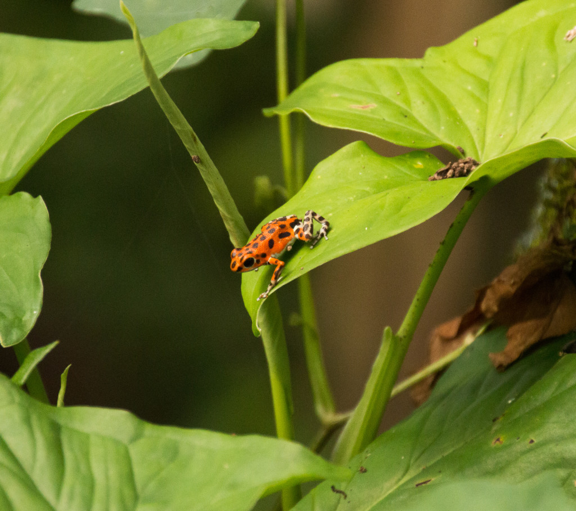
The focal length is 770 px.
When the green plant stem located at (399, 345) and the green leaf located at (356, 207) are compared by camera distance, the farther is the green plant stem.
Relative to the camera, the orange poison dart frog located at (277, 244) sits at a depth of 17cm.
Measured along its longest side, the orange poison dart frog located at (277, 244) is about 2cm.
